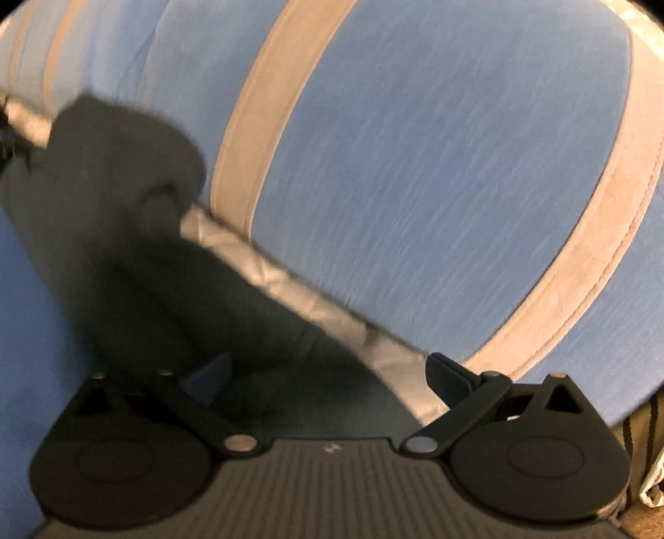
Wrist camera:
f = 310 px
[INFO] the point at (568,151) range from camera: 4 in
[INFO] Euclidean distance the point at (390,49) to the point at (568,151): 4 in
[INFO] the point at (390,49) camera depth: 5 in
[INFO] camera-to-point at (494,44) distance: 4 in
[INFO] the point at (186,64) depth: 6 in
